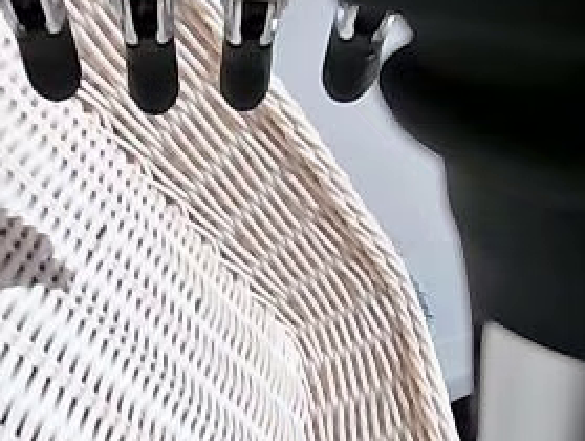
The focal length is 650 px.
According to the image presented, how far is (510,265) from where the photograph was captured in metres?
0.07

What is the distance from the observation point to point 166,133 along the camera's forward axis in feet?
0.89

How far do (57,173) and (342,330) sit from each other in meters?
0.16

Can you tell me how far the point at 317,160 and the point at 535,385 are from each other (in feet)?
0.73

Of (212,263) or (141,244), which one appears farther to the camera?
(212,263)

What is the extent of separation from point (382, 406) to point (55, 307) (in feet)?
0.51

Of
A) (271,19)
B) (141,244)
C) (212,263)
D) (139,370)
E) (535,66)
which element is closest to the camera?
(535,66)

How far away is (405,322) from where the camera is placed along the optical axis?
0.31 meters

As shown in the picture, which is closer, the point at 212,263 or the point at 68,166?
the point at 68,166

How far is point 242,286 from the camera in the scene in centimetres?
29.9

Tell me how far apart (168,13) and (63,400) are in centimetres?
11.0

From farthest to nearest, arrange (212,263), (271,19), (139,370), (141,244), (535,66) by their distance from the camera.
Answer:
(212,263), (141,244), (139,370), (271,19), (535,66)

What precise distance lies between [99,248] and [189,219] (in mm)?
67

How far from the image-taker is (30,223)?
0.20 meters

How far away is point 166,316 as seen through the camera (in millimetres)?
239

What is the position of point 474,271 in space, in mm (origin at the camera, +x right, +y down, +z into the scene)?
(18, 5, 70)

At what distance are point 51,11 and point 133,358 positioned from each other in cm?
12.4

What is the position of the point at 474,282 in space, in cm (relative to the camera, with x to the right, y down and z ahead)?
(1.8, 0.6, 7.1)

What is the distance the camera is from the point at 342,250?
0.31m

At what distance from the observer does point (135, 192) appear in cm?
25.8

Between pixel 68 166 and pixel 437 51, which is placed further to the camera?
pixel 68 166

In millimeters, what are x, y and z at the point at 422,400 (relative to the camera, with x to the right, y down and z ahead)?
(52, 75, 282)

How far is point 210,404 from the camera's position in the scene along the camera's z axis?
236mm
